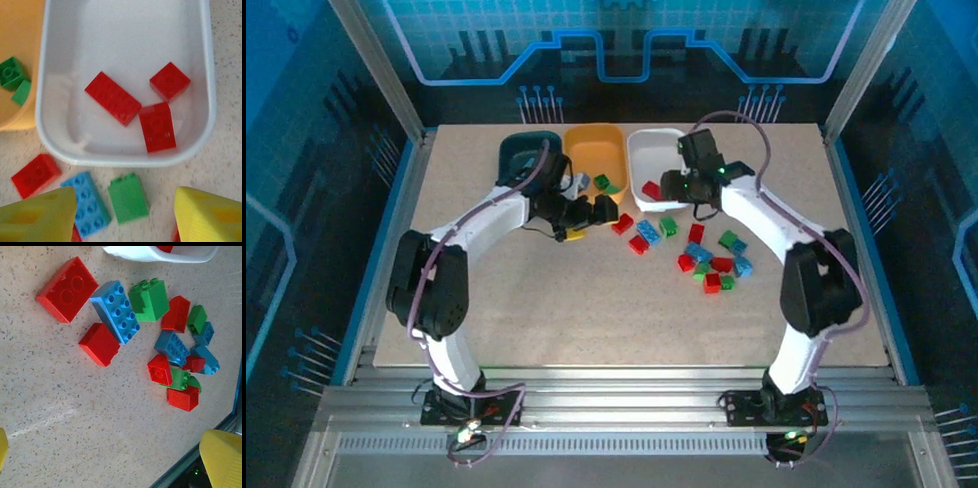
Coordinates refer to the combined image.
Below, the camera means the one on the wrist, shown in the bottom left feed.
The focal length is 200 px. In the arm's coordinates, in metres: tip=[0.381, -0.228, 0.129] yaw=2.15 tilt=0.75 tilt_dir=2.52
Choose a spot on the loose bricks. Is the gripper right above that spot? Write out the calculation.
Loose bricks: pixel (115, 312)
Spot straight below the gripper: (21, 382)
Error right in the image ≈ 0.096 m
Error up in the image ≈ 0.065 m
Image right, in the arm's axes = (cos(yaw), sin(yaw)) = (cos(2.15), sin(2.15)) = (-0.547, 0.837)
Image up, in the arm's axes = (-sin(yaw), cos(yaw)) = (-0.837, -0.547)
Move = error right × image right + error up × image up = 0.096 × (-0.547, 0.837) + 0.065 × (-0.837, -0.547) = (-0.107, 0.045) m
Target = tip + move = (0.381, -0.228) + (-0.107, 0.045) = (0.274, -0.183) m
Distance to move = √((-0.107)² + 0.045²) = 0.116 m
Lined up (within 0.02 m)? 0.116 ≥ 0.02, so no
